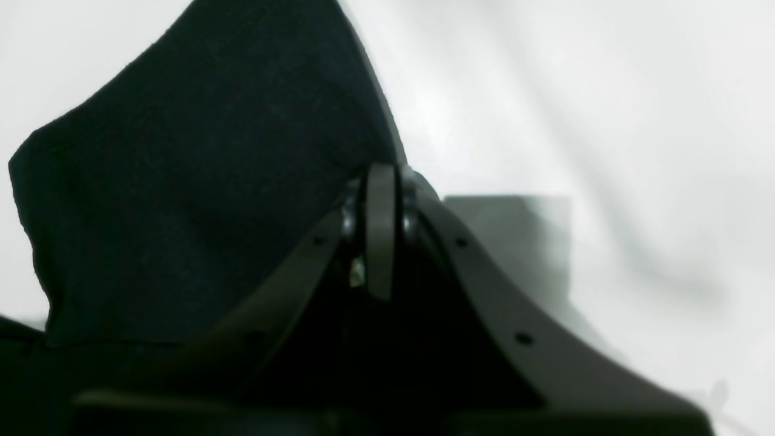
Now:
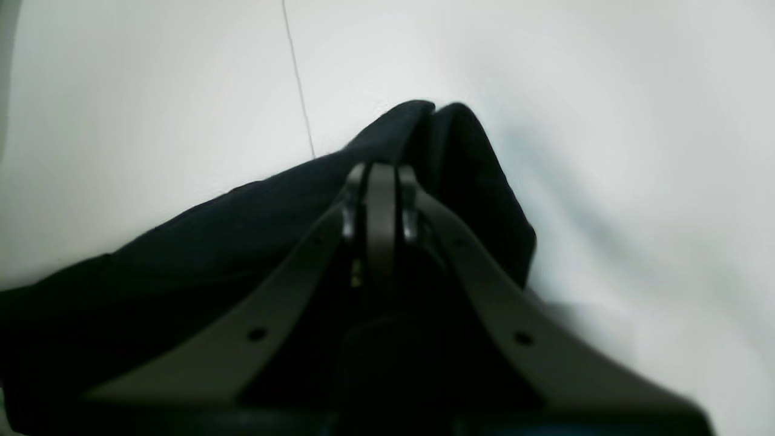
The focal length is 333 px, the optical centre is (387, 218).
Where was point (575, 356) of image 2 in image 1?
on the gripper
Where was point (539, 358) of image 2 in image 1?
on the gripper
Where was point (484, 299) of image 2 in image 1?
on the gripper
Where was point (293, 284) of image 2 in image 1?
on the gripper
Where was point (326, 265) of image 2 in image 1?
on the gripper
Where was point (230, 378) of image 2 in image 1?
on the gripper
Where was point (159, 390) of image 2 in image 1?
on the gripper
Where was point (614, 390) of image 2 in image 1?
on the gripper
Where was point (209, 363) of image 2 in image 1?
on the gripper
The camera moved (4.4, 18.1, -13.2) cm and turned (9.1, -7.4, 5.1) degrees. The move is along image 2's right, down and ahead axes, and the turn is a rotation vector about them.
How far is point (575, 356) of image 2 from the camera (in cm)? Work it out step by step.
Match in image 1: it moves with the camera, so can't triangulate
Depth ≈ 5.4 cm
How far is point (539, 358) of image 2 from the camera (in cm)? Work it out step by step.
Match in image 1: it moves with the camera, so can't triangulate
Depth ≈ 5.4 cm
